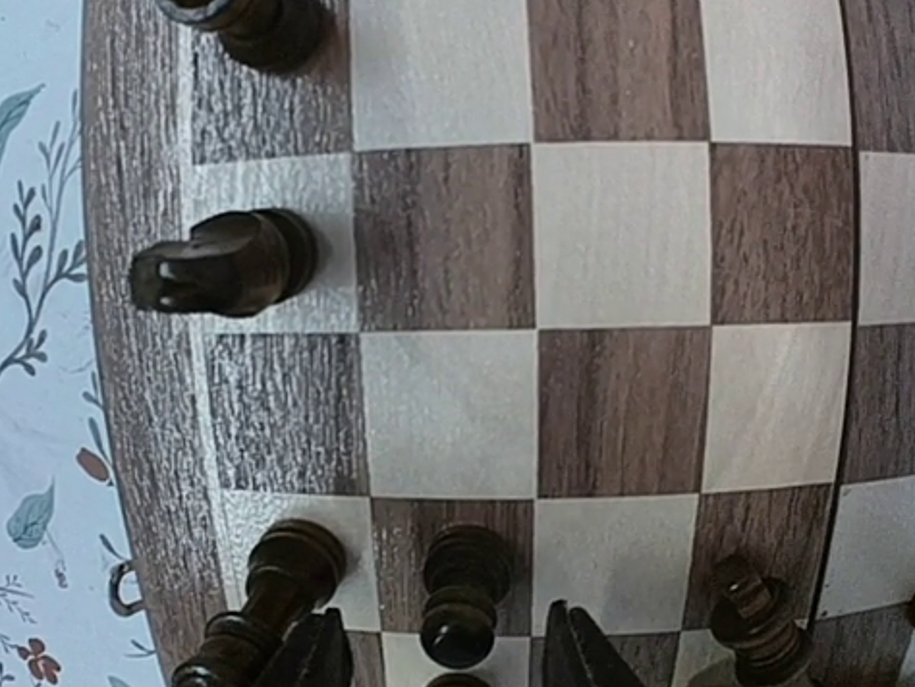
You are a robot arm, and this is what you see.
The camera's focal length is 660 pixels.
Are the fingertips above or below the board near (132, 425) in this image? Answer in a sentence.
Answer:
In the image, the fingertips are below the board near (132, 425).
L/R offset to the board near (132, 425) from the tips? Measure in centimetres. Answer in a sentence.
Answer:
To line the gripper up with the board near (132, 425), it needs to move 6.1 centimetres left.
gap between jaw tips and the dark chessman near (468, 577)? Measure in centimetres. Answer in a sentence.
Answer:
Measured at the fingertips, my distance to the dark chessman near (468, 577) is 1.4 centimetres.
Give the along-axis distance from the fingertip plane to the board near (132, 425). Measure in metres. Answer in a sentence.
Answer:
Depth-wise, along the approach, the board near (132, 425) lies in front of the fingers by 0.037 metres.
